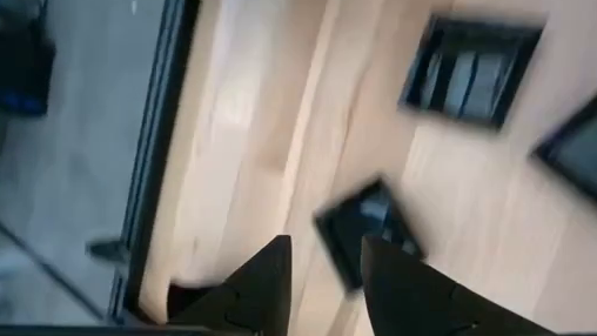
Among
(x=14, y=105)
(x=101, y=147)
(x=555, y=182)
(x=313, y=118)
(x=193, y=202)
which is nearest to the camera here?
(x=555, y=182)

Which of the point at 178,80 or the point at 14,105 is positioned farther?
the point at 14,105

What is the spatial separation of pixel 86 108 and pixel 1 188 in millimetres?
1152

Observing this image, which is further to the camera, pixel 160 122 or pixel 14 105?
pixel 14 105

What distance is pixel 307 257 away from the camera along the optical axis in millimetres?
311

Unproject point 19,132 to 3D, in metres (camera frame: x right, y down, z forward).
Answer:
(-1.847, -0.239, 2.429)

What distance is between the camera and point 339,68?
29.2 centimetres

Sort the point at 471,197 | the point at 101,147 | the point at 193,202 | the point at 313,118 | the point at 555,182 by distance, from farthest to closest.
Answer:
the point at 101,147 > the point at 193,202 > the point at 313,118 > the point at 471,197 > the point at 555,182

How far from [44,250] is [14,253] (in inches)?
16.46

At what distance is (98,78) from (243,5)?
196.9cm

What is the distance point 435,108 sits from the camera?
25.0 centimetres

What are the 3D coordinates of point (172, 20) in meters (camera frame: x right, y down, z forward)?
(-0.124, -0.144, 0.374)

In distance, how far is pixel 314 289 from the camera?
307 mm

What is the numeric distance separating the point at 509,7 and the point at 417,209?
0.439ft

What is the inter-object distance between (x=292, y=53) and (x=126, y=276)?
0.949ft

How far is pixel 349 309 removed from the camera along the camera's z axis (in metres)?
0.290

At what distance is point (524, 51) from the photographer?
0.741 ft

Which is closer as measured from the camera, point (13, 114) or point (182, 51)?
point (182, 51)

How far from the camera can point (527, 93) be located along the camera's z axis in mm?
227

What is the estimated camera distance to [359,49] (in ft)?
0.936

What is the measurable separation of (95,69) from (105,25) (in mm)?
237

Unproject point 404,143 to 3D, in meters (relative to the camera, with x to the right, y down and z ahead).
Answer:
(0.072, -0.016, 0.264)

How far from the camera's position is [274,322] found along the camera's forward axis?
0.073 metres
